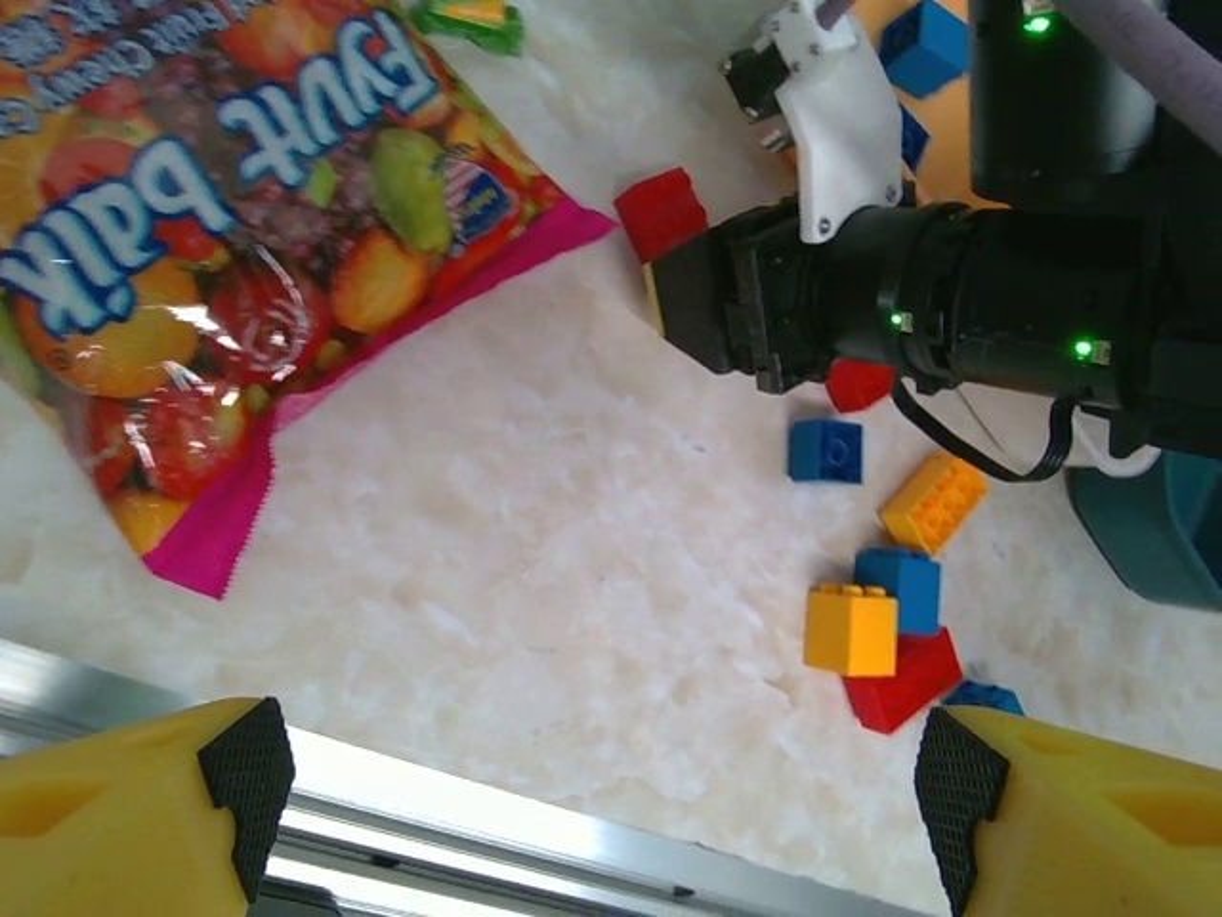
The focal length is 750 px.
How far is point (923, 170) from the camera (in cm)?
45.0
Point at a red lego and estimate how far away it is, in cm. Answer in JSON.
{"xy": [884, 705], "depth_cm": 38.3}
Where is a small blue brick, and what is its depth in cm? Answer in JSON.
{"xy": [825, 447], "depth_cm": 37.7}
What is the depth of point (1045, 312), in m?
0.210
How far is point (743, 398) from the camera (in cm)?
38.2
